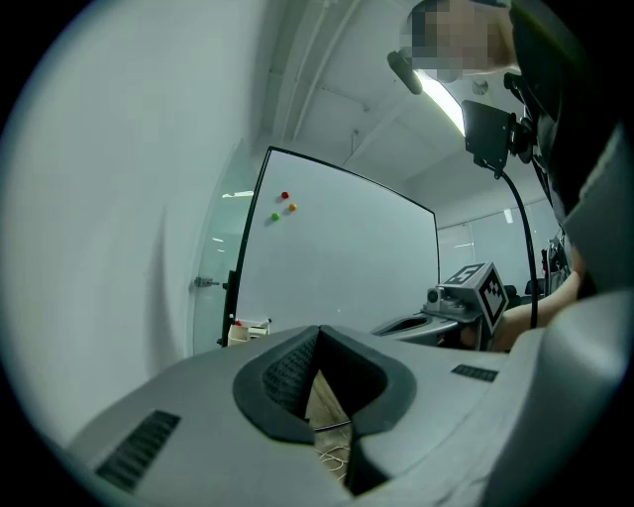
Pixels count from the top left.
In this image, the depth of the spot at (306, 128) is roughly 2279 mm.
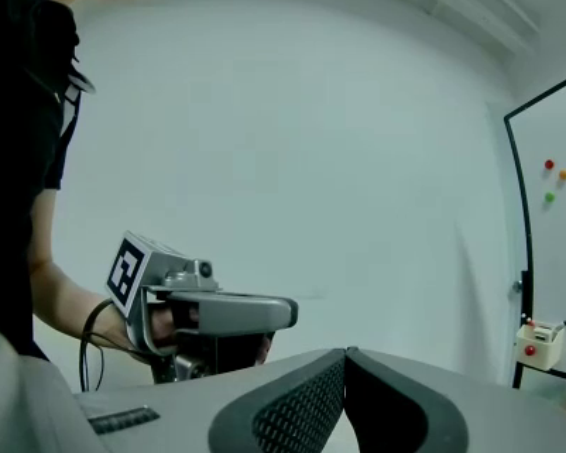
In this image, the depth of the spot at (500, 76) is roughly 1213 mm.
